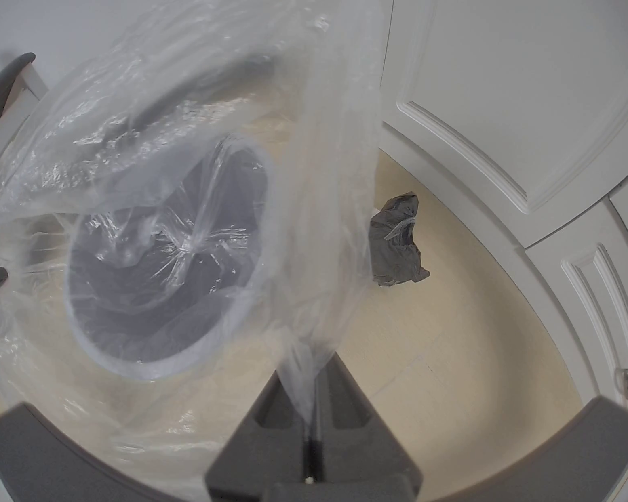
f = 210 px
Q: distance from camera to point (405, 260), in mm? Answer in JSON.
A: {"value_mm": 218}
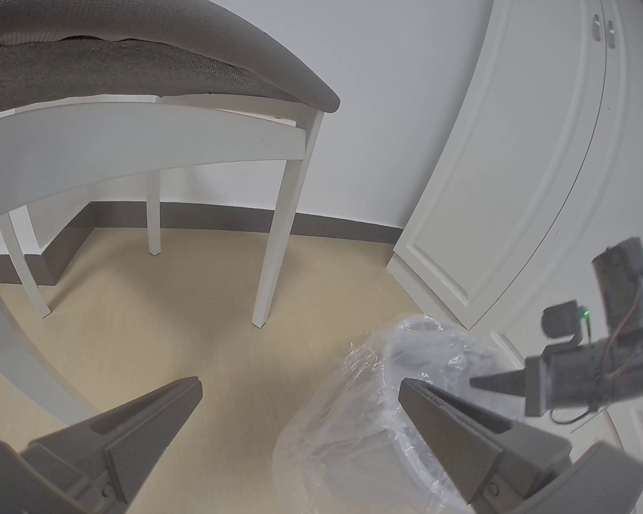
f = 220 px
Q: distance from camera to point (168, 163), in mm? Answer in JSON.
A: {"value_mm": 103}
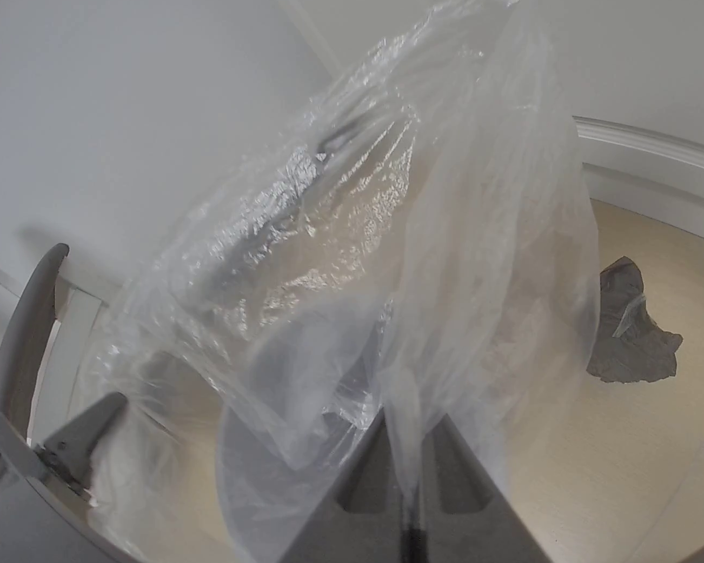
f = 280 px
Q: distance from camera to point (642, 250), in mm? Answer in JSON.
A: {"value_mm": 250}
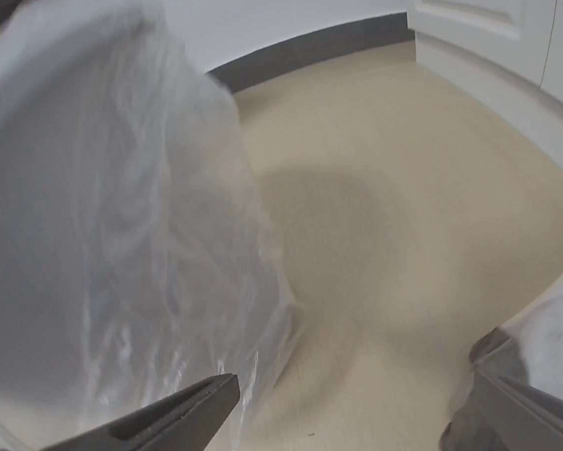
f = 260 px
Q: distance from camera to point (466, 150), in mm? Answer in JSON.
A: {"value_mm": 283}
